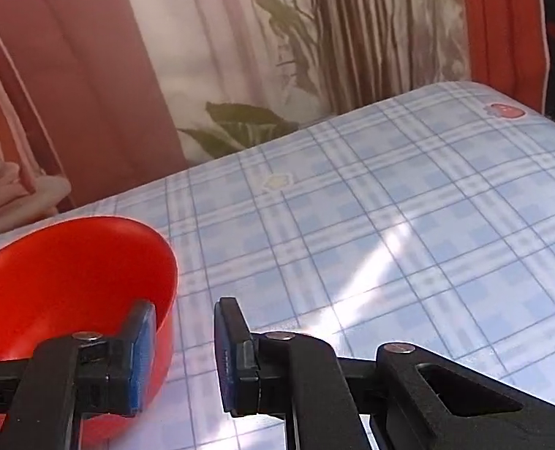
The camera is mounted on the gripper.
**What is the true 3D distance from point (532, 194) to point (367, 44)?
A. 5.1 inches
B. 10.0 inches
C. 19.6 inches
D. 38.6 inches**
B.

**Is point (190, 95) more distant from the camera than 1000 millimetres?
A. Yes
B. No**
B.

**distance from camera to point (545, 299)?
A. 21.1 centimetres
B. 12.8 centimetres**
A.

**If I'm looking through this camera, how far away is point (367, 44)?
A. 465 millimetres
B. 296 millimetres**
A.

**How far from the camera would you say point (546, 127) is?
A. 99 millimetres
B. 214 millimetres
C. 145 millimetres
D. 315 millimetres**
D.

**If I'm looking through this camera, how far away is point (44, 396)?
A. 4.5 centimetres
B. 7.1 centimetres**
B.

